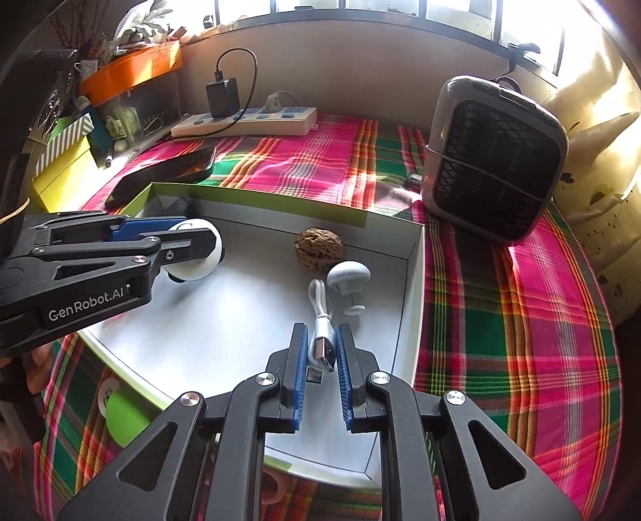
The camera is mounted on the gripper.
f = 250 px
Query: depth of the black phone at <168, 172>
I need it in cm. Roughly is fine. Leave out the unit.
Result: 25
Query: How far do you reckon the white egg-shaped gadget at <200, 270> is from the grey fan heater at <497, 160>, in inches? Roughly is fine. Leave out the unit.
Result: 9
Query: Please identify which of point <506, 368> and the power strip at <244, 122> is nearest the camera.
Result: point <506, 368>
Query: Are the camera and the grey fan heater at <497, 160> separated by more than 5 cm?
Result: yes
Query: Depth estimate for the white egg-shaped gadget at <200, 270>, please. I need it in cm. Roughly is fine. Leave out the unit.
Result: 14
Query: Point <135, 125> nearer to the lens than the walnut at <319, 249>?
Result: no
